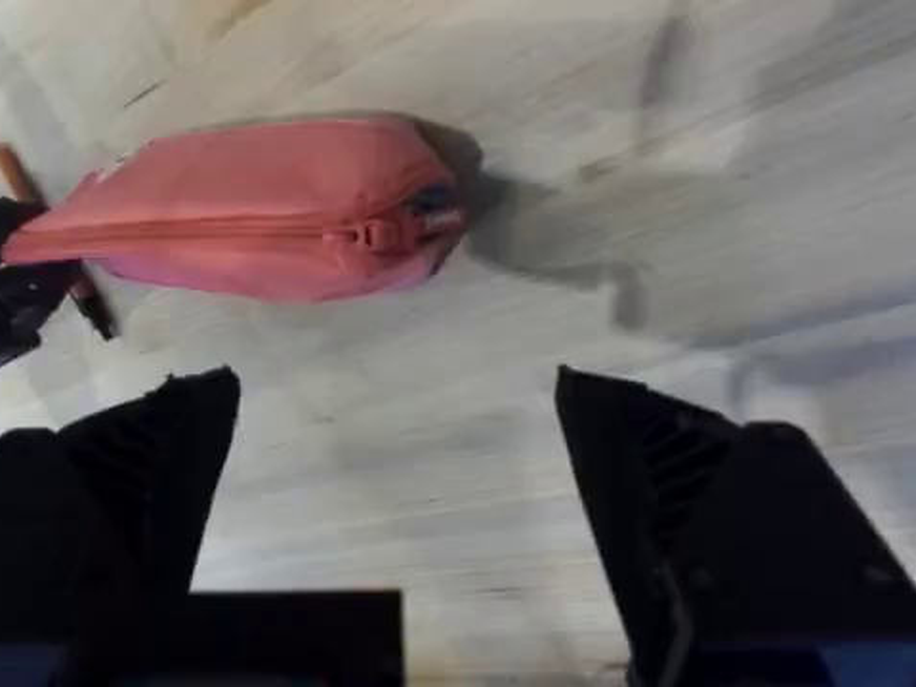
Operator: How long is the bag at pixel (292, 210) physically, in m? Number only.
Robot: 0.211
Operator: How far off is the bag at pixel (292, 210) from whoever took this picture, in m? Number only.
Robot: 0.273
